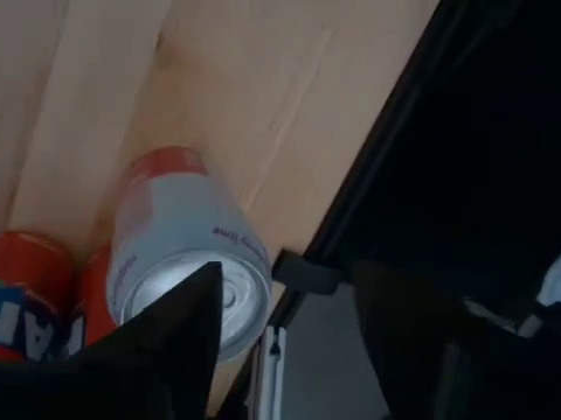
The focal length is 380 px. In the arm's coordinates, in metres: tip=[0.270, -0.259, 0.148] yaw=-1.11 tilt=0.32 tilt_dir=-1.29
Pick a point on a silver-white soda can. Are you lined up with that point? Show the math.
Silver-white soda can: pixel (179, 263)
Spot straight below the gripper: (238, 218)
Offset right in the image ≈ -0.027 m
Offset up in the image ≈ -0.005 m
Image right, in the arm's axes = (cos(yaw), sin(yaw)) = (cos(-1.11), sin(-1.11)) = (0.445, -0.896)
Image up, in the arm's axes = (-sin(yaw), cos(yaw)) = (0.896, 0.445)
Move = offset right × image right + offset up × image up = -0.027 × (0.445, -0.896) + (-0.005) × (0.896, 0.445) = (-0.016, 0.022) m
Target = tip + move = (0.270, -0.259) + (-0.016, 0.022) = (0.254, -0.237) m
Length of the move = √((-0.016)² + 0.022²) = 0.027 m
Lined up (within 0.02 m)? 0.027 ≥ 0.02, so no
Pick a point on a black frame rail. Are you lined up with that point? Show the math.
Black frame rail: pixel (345, 205)
Spot straight below the gripper: (238, 218)
Offset right in the image ≈ 0.111 m
Offset up in the image ≈ -0.045 m, ignoring height (the point only appears above the landing spot because of the viewpoint)
Image right, in the arm's axes = (cos(yaw), sin(yaw)) = (cos(-1.11), sin(-1.11)) = (0.445, -0.896)
Image up, in the arm's axes = (-sin(yaw), cos(yaw)) = (0.896, 0.445)
Move = offset right × image right + offset up × image up = 0.111 × (0.445, -0.896) + (-0.045) × (0.896, 0.445) = (0.009, -0.119) m
Target = tip + move = (0.270, -0.259) + (0.009, -0.119) = (0.279, -0.378) m
Length of the move = √(0.009² + (-0.119)²) = 0.119 m
Lined up (within 0.02 m)? 0.119 ≥ 0.02, so no
